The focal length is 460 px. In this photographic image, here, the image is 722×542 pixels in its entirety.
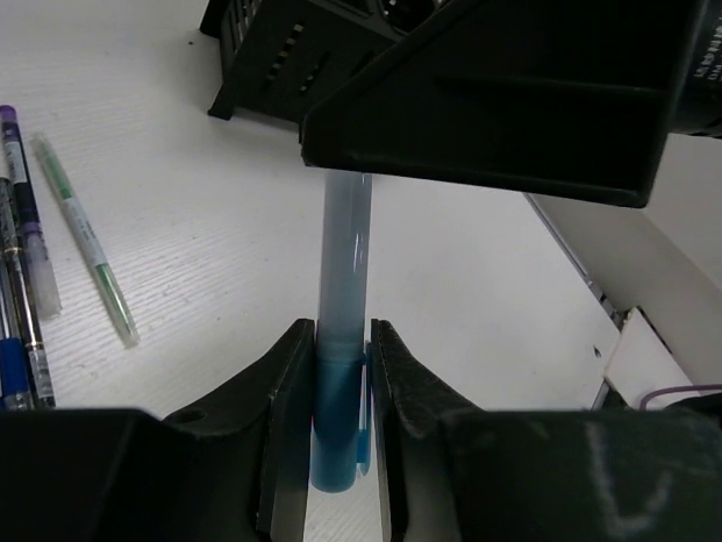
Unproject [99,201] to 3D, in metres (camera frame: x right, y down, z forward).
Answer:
(-0.175, -0.046, 0.303)

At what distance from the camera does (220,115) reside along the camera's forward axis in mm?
390

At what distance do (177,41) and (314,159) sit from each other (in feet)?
1.229

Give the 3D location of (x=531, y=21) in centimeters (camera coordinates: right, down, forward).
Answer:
(3.8, -5.6, 10.2)

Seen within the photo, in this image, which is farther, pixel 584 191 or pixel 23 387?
pixel 23 387

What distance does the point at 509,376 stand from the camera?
46.4cm

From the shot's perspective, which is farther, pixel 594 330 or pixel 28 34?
pixel 594 330

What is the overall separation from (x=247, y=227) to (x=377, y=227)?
0.448 ft

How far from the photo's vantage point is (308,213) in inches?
15.94

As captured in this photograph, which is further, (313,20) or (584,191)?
(313,20)

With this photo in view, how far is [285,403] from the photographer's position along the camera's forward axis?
82mm

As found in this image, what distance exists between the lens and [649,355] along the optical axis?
2.115 feet

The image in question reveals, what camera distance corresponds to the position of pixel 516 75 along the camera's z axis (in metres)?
0.104

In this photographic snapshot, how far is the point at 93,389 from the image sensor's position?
0.838 feet

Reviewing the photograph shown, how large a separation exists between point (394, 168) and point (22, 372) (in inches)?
9.30

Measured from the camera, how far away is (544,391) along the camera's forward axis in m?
0.487

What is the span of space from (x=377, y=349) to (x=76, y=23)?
38.9 centimetres
